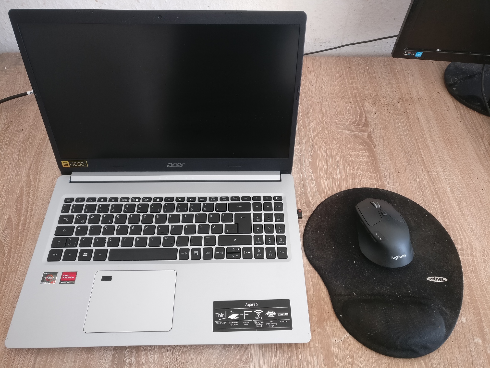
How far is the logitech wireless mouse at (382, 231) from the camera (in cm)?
55.7
